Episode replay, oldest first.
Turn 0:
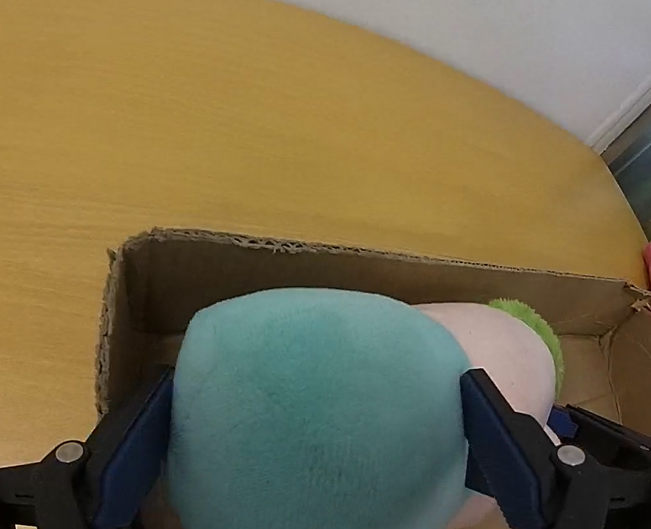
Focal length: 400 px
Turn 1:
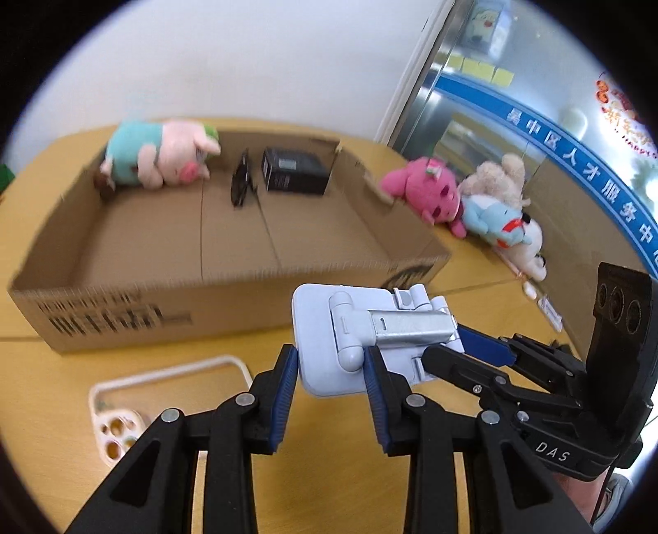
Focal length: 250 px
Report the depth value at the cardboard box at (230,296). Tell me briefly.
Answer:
17 cm or so.
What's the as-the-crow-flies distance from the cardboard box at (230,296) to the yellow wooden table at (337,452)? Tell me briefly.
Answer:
roughly 15 cm
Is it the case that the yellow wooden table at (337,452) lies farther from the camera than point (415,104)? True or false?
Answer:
false
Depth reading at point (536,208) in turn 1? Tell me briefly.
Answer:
About 54 cm.
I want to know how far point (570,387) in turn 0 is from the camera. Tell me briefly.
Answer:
About 29 cm.
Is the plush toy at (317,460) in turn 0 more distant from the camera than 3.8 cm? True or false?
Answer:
true
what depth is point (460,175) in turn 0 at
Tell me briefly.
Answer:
Point (460,175) in turn 0 sits about 39 cm away.
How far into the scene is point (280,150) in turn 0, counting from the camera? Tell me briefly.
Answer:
Roughly 30 cm.
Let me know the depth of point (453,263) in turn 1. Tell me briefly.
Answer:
Roughly 44 cm.
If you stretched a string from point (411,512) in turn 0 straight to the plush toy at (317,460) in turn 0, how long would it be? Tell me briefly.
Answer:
I'd say 4 cm.
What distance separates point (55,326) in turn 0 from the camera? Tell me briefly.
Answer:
Roughly 17 cm.
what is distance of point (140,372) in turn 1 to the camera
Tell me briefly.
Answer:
16 cm.
